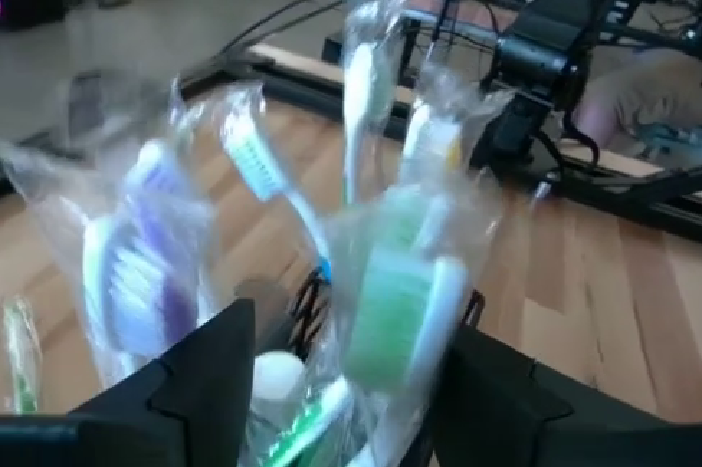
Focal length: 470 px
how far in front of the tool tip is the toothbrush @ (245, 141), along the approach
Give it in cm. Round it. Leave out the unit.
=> 8
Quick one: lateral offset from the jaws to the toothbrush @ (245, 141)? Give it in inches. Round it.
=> 1 to the left
